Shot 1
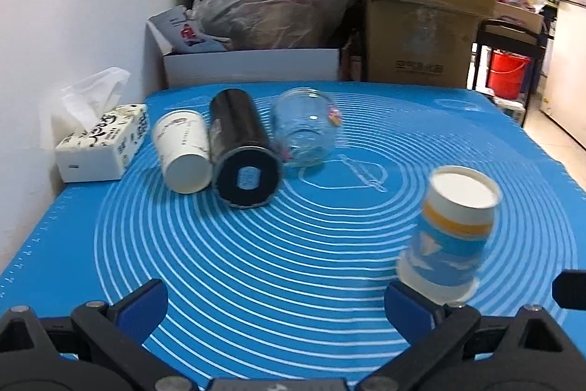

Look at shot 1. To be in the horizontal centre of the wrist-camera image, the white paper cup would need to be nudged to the right.
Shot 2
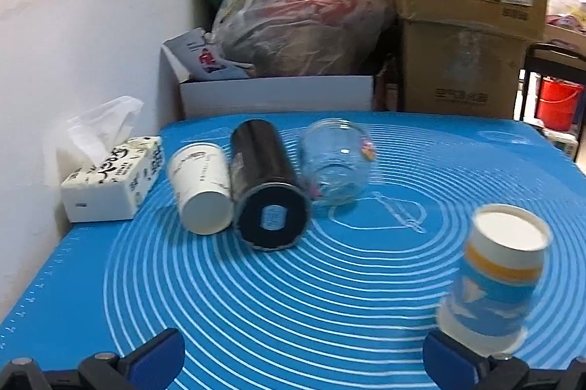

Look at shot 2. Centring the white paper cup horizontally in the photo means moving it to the right.
